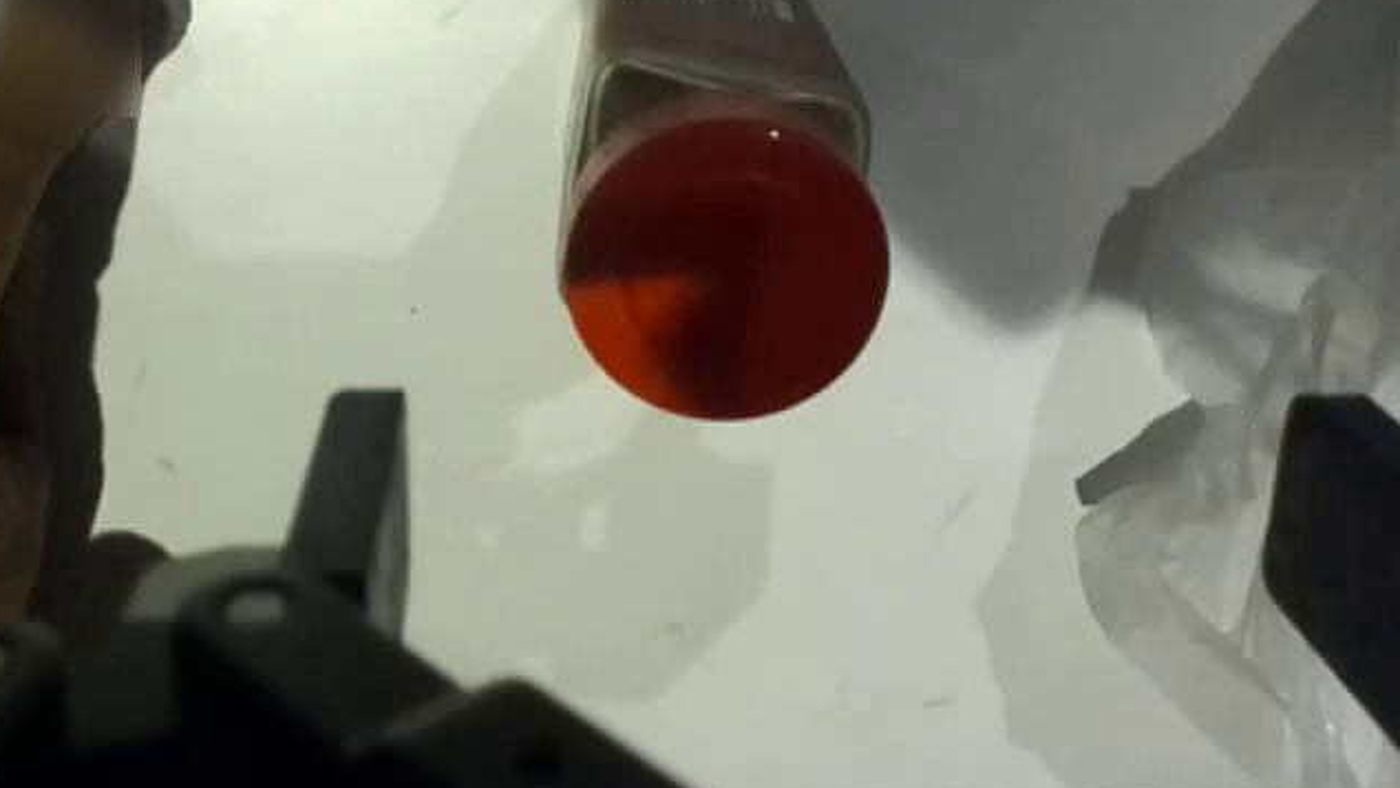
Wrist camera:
Measure the width of the red lid from the image. Measure in cm. -> About 4.3 cm
